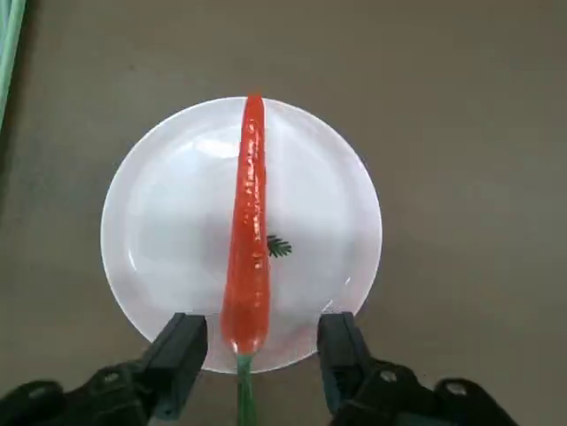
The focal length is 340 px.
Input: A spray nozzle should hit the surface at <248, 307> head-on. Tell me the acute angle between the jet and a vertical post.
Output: ~2 deg
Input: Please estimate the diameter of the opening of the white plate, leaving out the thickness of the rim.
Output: ~16.5 cm
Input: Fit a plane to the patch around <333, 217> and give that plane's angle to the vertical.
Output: ~81 deg
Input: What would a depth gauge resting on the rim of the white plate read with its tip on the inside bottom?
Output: ~1.3 cm
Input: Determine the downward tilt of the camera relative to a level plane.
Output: ~82 deg
